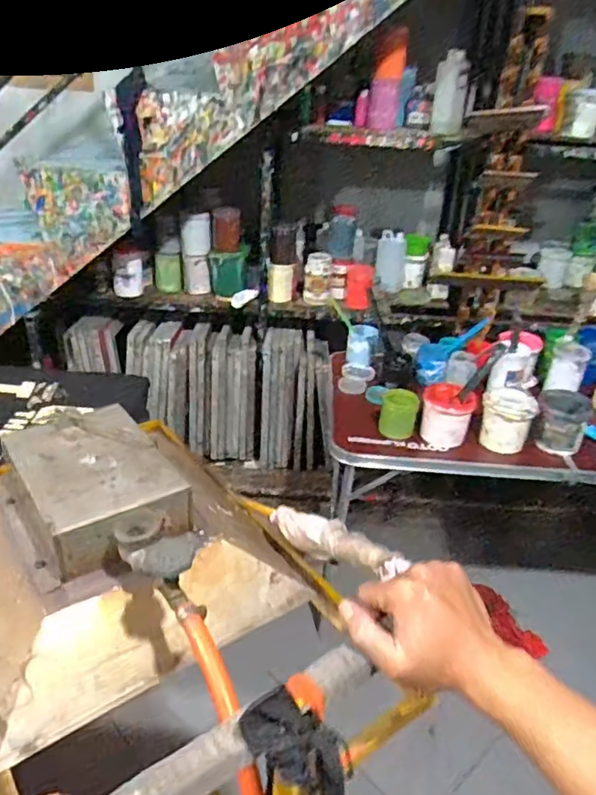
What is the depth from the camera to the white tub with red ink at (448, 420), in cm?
150.4
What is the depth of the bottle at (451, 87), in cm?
171.0
